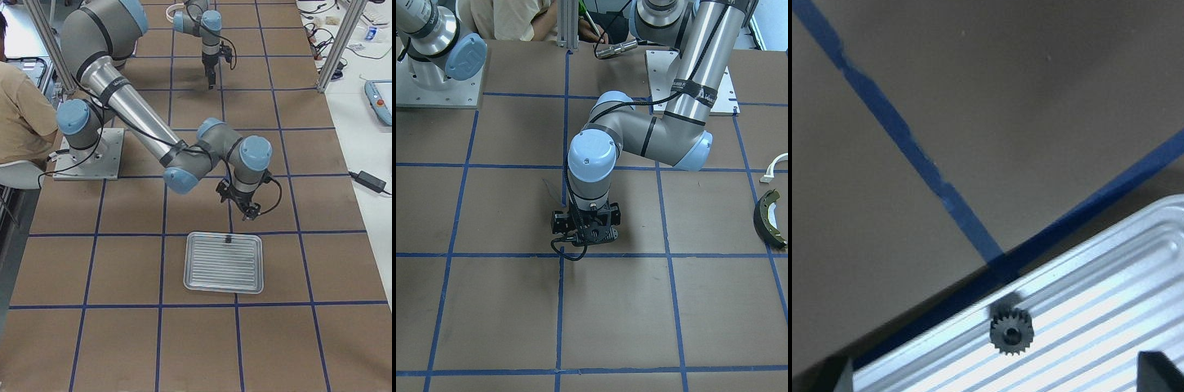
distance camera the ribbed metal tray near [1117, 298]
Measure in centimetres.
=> Its depth is about 24.7 cm.
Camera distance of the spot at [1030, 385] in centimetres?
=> I'd say 25.7 cm.
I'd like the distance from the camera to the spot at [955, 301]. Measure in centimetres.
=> Looks like 24.6 cm.
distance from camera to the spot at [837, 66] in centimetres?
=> Roughly 22.1 cm from the viewpoint.
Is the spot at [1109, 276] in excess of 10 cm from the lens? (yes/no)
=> Yes
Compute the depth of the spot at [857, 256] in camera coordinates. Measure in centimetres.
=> It's about 24.0 cm away.
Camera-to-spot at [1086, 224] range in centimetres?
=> It's roughly 24.0 cm from the lens.
